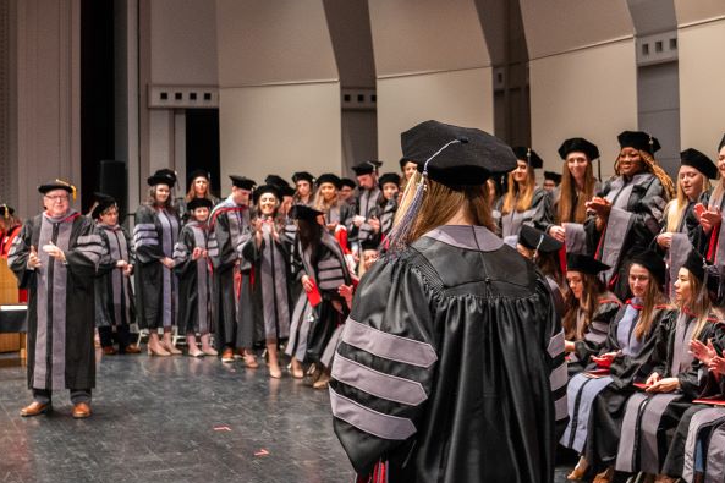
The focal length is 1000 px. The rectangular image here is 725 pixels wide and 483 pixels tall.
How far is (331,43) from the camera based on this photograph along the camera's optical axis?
13.8m

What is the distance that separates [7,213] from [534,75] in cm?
703

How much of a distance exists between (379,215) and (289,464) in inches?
169

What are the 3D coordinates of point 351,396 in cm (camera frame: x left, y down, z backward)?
(2, 33, -214)

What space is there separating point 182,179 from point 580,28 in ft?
23.1

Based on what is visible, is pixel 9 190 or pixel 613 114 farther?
pixel 9 190

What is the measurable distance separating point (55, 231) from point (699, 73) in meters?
5.33

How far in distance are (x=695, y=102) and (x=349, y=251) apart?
10.8 ft

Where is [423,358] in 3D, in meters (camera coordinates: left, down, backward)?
(-0.13, 0.25, -2.15)

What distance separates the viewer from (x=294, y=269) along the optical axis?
31.8ft

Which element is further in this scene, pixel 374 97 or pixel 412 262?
pixel 374 97

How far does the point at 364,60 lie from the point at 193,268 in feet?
18.0

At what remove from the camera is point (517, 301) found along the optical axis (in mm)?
2289

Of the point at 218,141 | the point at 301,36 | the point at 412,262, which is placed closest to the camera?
the point at 412,262

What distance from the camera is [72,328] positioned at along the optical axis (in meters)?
7.35

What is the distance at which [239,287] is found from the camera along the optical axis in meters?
9.89

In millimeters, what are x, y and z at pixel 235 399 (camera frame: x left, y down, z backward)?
(1019, 1270, -8156)

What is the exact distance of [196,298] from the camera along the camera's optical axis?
10.6 meters

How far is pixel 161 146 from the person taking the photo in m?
14.5

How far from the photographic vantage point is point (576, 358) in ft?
19.5

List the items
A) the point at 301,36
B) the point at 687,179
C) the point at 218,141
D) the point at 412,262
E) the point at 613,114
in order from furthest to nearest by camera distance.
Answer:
1. the point at 218,141
2. the point at 301,36
3. the point at 613,114
4. the point at 687,179
5. the point at 412,262

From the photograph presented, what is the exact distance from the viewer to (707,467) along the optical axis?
15.5 feet

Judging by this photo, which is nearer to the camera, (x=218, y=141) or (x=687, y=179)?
(x=687, y=179)
